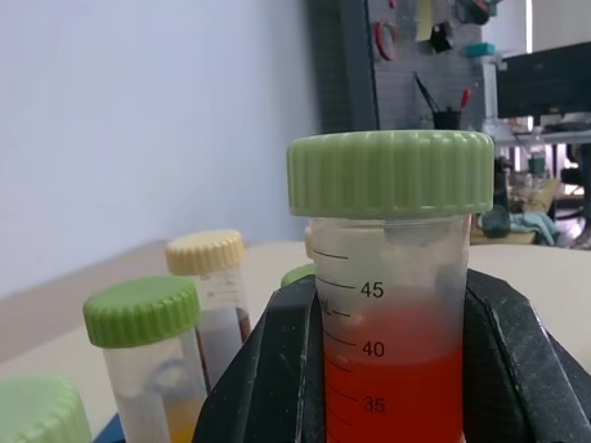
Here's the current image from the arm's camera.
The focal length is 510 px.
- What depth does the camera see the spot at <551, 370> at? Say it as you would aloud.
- Six centimetres
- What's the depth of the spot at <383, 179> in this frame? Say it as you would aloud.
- Seven centimetres
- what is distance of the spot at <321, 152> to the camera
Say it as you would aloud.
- Seven centimetres
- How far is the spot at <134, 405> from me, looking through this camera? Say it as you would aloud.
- Sixteen centimetres
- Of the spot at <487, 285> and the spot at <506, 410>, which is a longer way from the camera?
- The spot at <487, 285>
